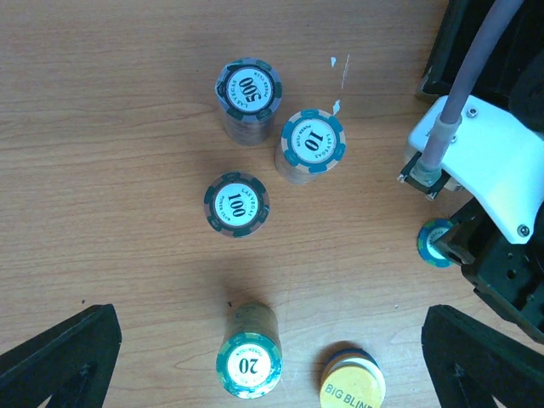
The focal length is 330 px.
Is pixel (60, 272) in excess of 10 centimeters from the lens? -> yes
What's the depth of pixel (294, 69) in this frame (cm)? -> The camera is 27.4 centimeters from pixel (294, 69).
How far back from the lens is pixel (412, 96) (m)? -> Roughly 0.279 meters.
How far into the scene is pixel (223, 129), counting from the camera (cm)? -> I'd estimate 26.9 centimeters.
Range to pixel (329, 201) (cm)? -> Roughly 27.2 centimeters from the viewpoint.
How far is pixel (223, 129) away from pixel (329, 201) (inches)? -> About 4.1 inches apart.
